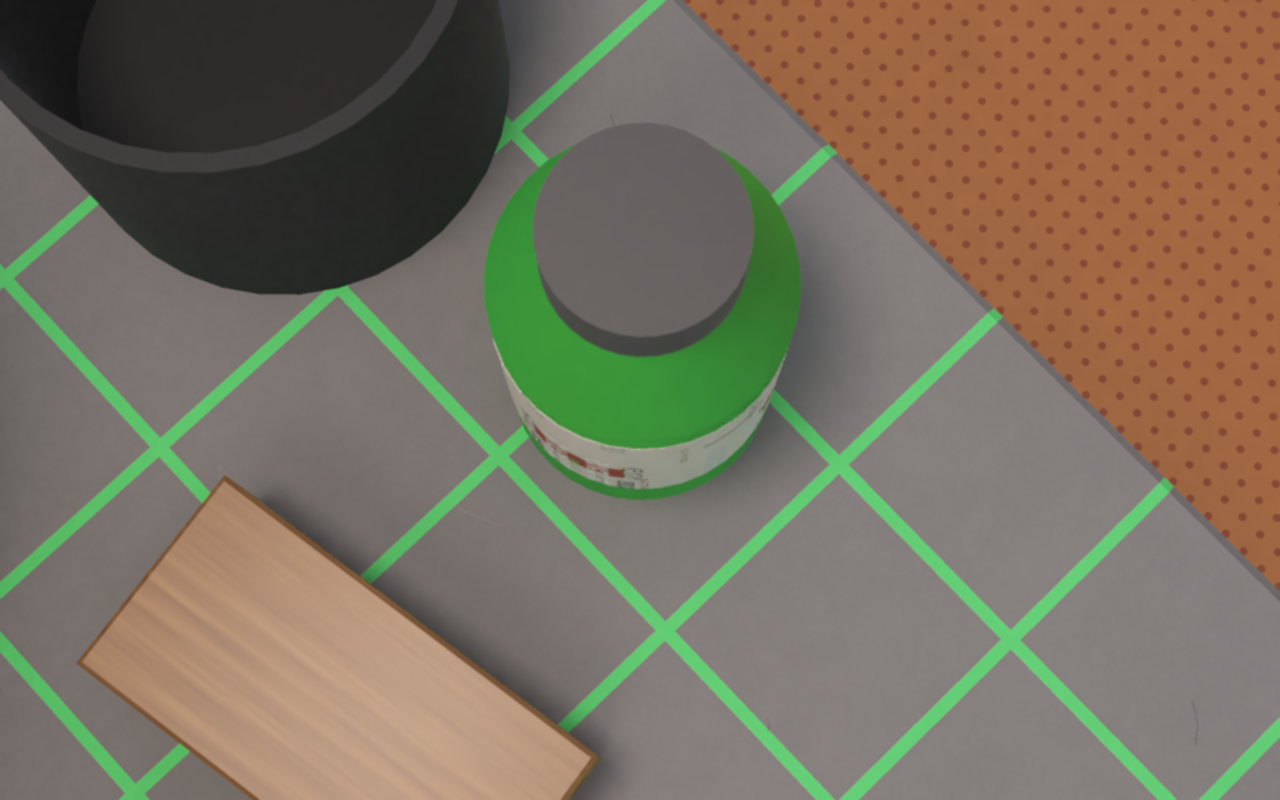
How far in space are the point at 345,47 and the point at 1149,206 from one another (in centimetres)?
94.3

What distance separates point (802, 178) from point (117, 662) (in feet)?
0.494

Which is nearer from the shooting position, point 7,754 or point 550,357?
point 550,357

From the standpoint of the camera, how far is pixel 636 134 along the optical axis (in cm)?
26.8

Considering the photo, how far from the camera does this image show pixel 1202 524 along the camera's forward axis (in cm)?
35.6

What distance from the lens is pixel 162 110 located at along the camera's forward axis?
366mm

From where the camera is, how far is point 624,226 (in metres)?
0.266

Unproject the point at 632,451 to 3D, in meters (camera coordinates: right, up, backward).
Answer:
(-0.001, -0.008, -0.302)

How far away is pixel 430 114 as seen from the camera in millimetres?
312

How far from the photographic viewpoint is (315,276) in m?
0.353

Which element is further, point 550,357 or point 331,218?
point 331,218

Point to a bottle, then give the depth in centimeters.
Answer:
(641, 308), 26.4 centimeters

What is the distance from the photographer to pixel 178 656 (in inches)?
12.59

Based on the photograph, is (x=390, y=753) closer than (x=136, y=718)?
Yes

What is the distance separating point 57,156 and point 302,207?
3.9cm

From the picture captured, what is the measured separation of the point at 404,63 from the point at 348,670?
99mm

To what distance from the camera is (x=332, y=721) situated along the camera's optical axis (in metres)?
0.318

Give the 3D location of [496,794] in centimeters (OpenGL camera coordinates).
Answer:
(-2.3, -6.3, -31.6)
